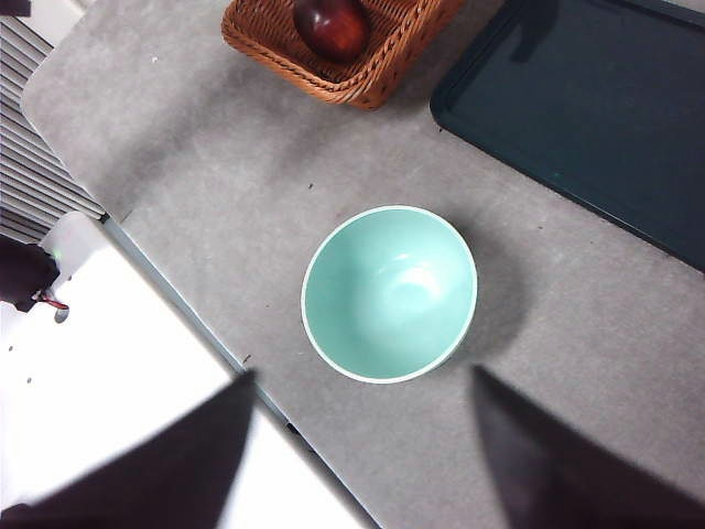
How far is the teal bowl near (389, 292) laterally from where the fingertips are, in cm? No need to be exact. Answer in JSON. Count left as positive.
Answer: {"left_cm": -2}
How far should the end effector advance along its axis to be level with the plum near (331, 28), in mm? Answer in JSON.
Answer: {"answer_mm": 365}
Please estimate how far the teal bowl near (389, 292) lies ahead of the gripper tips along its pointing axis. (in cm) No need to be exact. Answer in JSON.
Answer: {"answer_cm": 24}
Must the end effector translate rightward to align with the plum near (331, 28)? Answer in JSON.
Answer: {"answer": false}
